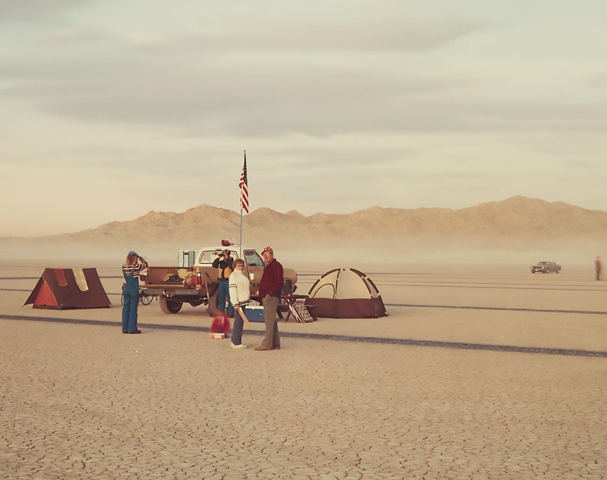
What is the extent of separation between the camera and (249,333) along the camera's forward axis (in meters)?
17.6

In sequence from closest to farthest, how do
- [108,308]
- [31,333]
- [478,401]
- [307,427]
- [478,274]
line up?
[307,427] < [478,401] < [31,333] < [108,308] < [478,274]

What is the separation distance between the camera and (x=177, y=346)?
1526 cm

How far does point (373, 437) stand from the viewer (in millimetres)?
8133

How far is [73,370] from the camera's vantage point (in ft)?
39.5

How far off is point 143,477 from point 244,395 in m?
3.66

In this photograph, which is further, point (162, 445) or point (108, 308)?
point (108, 308)

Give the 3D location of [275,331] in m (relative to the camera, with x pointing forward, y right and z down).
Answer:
(14.82, -0.49, 1.58)

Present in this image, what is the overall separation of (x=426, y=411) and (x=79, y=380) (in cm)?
463

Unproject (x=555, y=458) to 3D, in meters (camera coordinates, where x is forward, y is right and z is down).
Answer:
(7.47, 2.14, 1.86)

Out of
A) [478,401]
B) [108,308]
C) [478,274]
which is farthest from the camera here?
[478,274]

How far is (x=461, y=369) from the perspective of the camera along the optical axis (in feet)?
41.4

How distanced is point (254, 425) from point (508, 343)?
8651mm

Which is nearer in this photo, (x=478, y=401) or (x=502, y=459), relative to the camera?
(x=502, y=459)

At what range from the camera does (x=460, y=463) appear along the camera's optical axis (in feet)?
23.7

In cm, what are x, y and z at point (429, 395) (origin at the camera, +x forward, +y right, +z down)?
(1038, 151, 186)

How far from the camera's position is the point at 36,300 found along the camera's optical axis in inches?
961

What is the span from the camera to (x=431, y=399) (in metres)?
10.1

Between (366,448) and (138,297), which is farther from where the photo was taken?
(138,297)

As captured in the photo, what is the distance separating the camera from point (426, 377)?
11.8 m

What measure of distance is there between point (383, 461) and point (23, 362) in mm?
7428

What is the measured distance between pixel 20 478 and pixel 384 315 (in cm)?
1637

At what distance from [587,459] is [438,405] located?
241 centimetres
